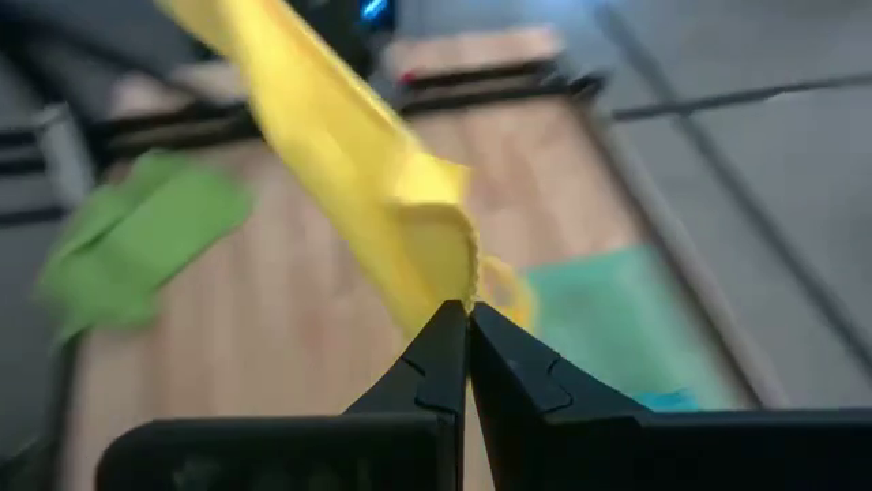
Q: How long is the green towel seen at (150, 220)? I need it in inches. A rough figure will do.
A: approximately 10 inches
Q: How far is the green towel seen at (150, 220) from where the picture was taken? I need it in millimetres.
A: approximately 559 millimetres
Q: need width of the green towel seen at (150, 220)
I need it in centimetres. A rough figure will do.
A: approximately 14 centimetres
